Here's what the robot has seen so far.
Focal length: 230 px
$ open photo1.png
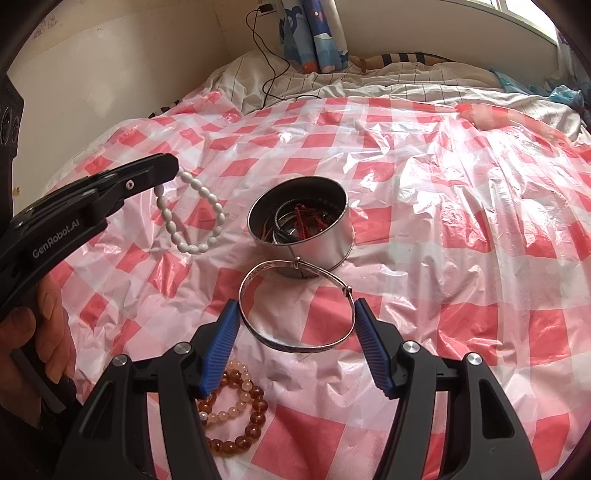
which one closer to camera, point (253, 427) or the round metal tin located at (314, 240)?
Point (253, 427).
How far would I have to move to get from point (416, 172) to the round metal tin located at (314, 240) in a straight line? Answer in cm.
Around 19 cm.
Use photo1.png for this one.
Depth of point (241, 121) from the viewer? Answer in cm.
Around 59 cm.
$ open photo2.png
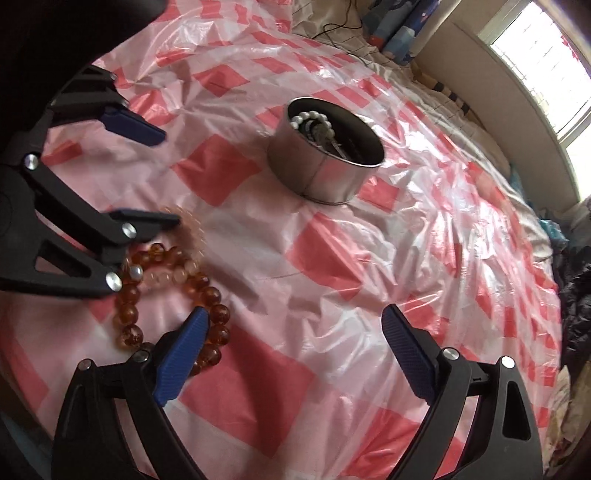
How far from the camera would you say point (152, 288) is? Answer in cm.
Around 10 cm.
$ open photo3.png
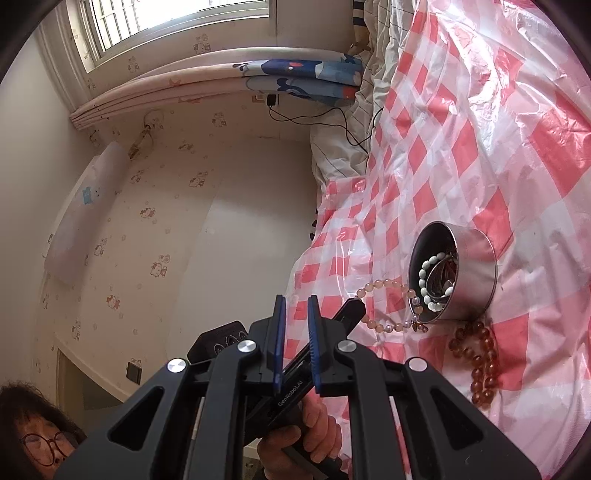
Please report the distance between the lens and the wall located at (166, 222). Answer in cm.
Around 105 cm.
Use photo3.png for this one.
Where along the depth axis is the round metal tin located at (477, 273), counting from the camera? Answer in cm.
Around 14 cm.
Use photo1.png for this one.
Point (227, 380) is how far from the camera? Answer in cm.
Around 16 cm.
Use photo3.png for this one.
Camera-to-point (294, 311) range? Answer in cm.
Around 62 cm.
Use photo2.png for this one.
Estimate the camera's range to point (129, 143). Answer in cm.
Around 14 cm.
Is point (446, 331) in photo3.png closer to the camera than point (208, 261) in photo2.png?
No.
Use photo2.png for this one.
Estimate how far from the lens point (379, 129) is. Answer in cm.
Around 30 cm.
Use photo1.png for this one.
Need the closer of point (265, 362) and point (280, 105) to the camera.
Point (265, 362).
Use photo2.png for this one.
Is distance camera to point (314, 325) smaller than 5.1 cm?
No.
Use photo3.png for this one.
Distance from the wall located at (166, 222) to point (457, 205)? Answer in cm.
Around 120 cm.
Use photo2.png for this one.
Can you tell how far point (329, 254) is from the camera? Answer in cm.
Around 16 cm.
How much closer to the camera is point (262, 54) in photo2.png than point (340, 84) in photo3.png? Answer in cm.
41 cm.
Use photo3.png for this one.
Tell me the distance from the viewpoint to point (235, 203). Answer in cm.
Around 108 cm.
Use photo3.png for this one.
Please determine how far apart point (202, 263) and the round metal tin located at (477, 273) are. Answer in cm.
Around 100 cm.
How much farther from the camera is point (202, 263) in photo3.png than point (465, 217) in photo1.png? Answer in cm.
76 cm.
